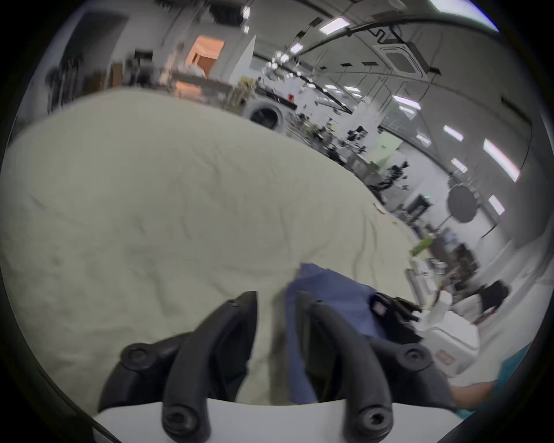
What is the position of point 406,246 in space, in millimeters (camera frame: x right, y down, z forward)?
(726, 137, 728)

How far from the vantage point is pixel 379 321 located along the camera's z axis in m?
0.21

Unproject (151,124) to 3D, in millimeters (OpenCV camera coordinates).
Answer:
(-334, -258, 298)

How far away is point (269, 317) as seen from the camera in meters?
0.16

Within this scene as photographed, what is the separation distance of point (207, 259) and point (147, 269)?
6.7 centimetres

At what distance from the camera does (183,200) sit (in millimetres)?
206

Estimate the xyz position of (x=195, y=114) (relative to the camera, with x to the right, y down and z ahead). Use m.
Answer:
(-0.317, -0.415, 0.496)

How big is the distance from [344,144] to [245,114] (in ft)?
12.93

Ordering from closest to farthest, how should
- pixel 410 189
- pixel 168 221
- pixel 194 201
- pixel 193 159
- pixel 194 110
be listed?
pixel 168 221 → pixel 194 201 → pixel 193 159 → pixel 194 110 → pixel 410 189

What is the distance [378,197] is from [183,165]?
4520 mm

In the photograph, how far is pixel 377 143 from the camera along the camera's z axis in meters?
4.71

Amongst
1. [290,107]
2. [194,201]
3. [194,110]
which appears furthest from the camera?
[290,107]

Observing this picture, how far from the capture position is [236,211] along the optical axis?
0.25m

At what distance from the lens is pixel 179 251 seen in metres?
0.15

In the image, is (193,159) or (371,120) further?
(371,120)

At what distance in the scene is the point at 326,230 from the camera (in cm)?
35.1

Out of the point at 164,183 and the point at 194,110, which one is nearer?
the point at 164,183

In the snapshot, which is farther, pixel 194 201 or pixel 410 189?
pixel 410 189

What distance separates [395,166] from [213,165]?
480.2cm

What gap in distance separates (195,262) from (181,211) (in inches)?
3.03

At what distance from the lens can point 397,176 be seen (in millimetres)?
3526

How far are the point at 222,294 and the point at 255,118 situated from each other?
2.13m

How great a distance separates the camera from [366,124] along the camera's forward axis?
5611 mm
